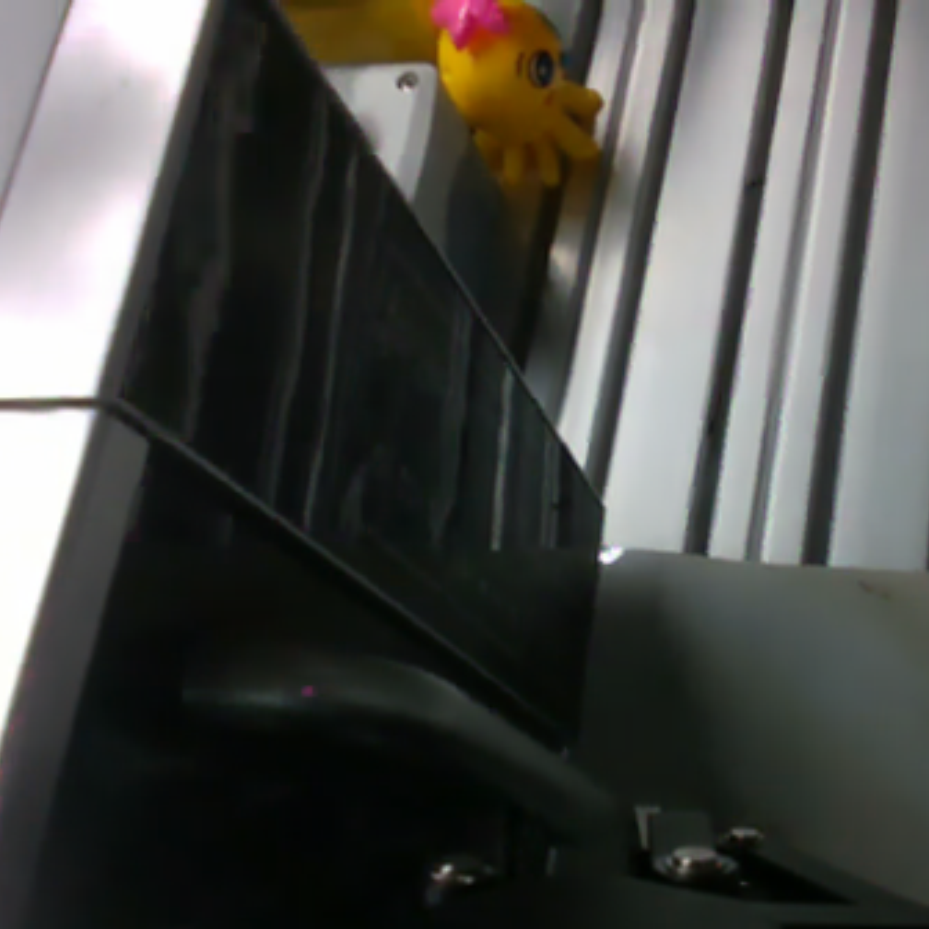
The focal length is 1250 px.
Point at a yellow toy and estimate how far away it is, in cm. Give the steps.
Pixel: (529, 111)
Edge pixels: (462, 114), (560, 53)
Span in the image = sqrt((560 - 462)**2 + (114 - 53)**2) = 115 px
Physical span ~ 4.3 cm
Distance = focal length * physical span / span in the image = 1250 * 4.3 / 115 = 46.7 cm
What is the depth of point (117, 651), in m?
0.15
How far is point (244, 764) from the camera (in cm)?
16.7
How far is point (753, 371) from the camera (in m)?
0.44
